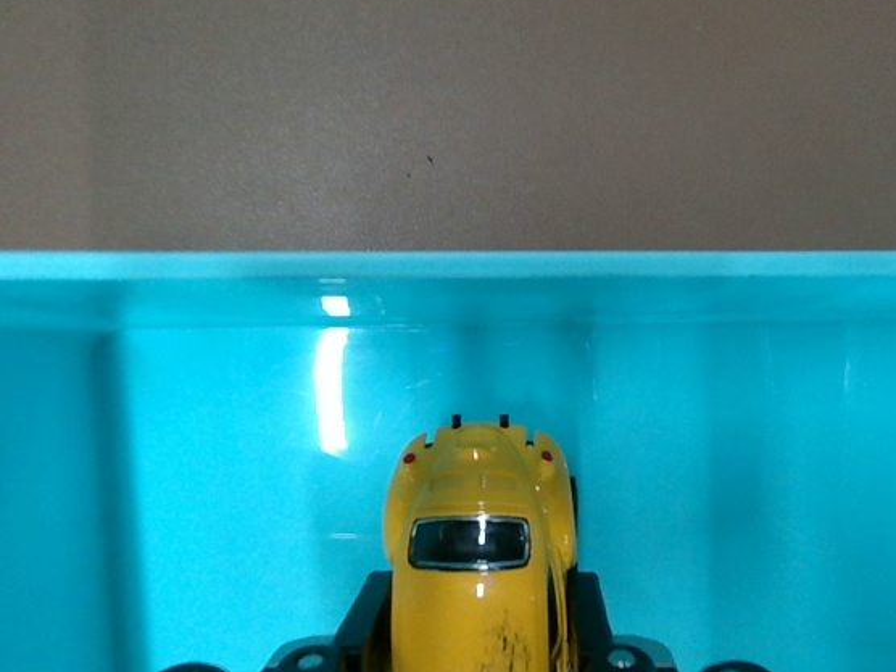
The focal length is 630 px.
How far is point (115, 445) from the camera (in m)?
0.186
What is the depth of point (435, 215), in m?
0.194
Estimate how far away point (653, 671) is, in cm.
11.4
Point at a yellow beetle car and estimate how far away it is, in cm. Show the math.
Pixel: (477, 522)
Opposite edges: (392, 582), (566, 582)
Apparent span = 566 − 392 = 174 px
Real span ≈ 3.9 cm
Distance from the camera = focal length × real span / apparent span = 630 × 3.9 / 174 = 14.1 cm
